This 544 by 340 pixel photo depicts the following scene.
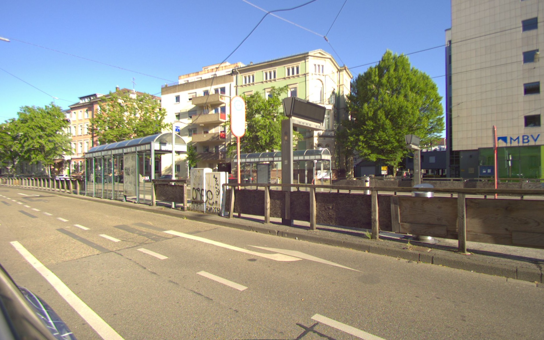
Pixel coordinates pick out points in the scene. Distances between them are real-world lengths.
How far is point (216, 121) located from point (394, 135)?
76.8 feet

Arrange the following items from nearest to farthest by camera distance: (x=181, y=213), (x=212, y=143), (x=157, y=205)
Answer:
(x=181, y=213)
(x=157, y=205)
(x=212, y=143)

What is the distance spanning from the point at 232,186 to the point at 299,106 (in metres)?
2.96

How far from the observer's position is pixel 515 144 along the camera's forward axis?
30.0 metres

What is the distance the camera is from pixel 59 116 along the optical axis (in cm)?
5654

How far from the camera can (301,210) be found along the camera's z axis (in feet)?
22.0

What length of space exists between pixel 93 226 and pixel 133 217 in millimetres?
1696

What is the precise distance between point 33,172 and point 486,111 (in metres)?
89.3

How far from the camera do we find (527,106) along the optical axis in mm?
29424

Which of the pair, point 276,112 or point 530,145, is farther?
point 276,112

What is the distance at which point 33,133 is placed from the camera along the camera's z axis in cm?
5102

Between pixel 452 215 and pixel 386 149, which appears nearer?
pixel 452 215

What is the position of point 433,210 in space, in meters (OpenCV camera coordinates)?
(2.87, 0.69, 4.90)

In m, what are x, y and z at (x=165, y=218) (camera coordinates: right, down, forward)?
(-3.38, 1.58, 9.34)

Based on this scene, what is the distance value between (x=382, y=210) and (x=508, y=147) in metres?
30.0

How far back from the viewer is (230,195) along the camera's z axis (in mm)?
8557

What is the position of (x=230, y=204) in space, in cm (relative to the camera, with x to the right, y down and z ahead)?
(-109, 100, 827)

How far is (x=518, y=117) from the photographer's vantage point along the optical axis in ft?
98.0

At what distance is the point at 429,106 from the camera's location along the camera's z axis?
3278cm

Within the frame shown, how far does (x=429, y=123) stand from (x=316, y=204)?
29.4m

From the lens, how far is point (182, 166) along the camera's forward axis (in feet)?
149

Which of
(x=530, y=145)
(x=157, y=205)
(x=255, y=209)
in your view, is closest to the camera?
(x=255, y=209)

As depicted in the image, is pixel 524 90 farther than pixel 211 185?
Yes
